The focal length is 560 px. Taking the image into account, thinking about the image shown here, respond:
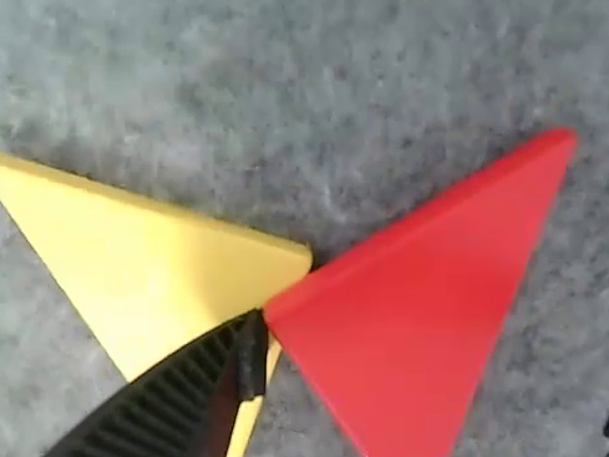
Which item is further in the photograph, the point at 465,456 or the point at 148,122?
the point at 465,456

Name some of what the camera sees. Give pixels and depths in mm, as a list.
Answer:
- red triangle [424, 323]: 118 mm
- yellow triangle [151, 264]: 119 mm

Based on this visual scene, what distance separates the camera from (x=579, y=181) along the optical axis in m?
0.116

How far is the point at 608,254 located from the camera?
0.121 metres

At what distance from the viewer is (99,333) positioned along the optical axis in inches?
4.93

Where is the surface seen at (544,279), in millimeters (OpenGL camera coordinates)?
(52, -11, -123)

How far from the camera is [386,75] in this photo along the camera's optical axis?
11.0cm

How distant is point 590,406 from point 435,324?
47mm

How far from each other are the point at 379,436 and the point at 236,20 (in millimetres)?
95

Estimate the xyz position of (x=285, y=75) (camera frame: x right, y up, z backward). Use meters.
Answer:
(-0.004, 0.030, -0.111)

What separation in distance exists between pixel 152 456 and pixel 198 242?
0.148 ft

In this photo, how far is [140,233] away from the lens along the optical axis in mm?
116

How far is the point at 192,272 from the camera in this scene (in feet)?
0.391

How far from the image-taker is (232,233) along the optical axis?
11.6 cm

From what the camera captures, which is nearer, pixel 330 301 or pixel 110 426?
pixel 110 426

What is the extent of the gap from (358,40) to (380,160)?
24 millimetres

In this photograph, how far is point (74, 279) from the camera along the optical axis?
12.0 centimetres
